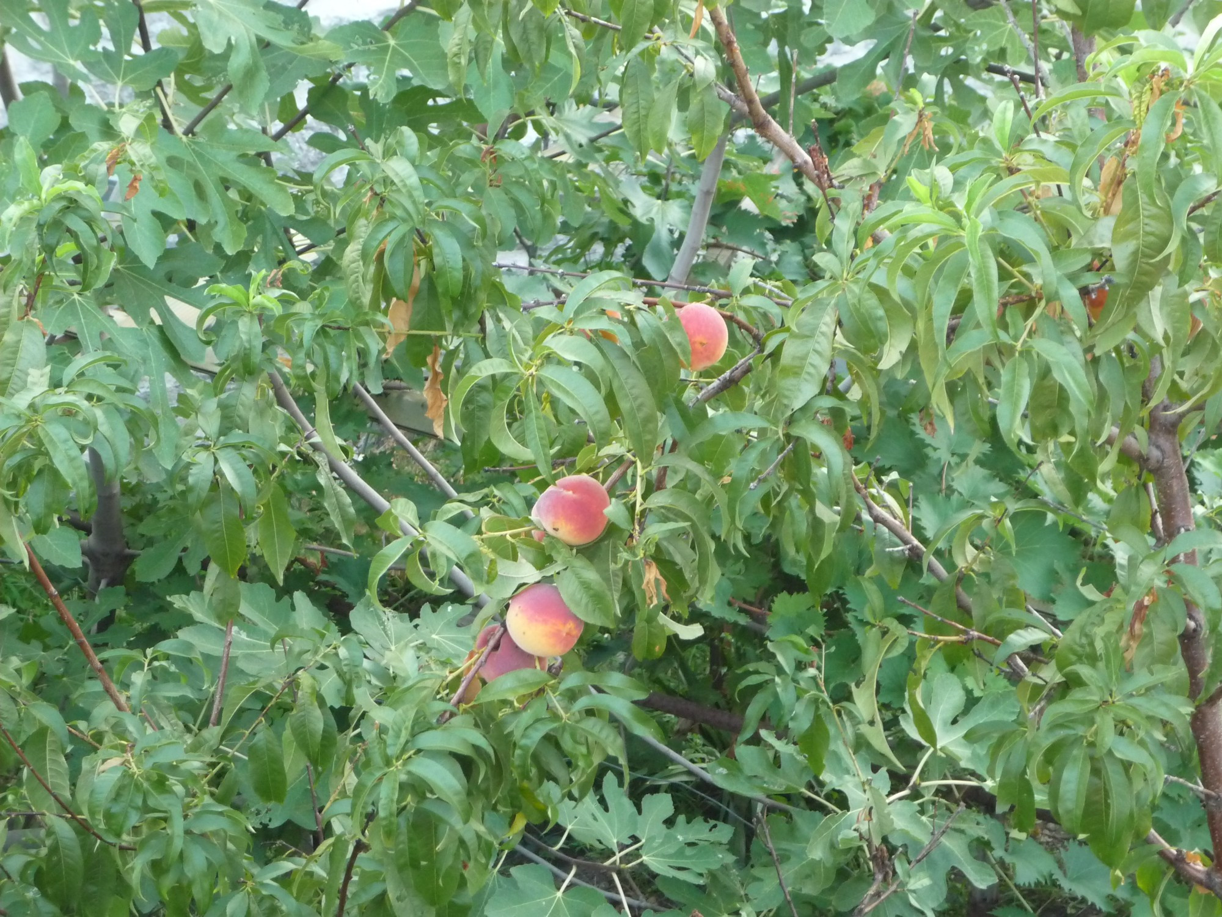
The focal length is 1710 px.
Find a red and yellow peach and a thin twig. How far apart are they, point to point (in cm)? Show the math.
Red and yellow peach: at (497, 660), depth ≈ 143.7 cm
Thin twig: at (629, 279), depth ≈ 146.9 cm
Gap across the image ≈ 34.1 cm
Depth gap = 146.9 - 143.7 = 3.2 cm
Straight-line distance = √(gap across the image² + depth gap²) = √(34.1² + 3.2²) = 34.2 cm
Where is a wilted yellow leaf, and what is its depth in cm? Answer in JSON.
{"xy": [402, 314], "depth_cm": 158.9}
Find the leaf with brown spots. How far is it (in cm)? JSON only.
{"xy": [435, 394], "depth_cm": 165.3}
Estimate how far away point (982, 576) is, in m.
1.679
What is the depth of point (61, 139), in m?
2.076
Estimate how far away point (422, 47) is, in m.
2.232
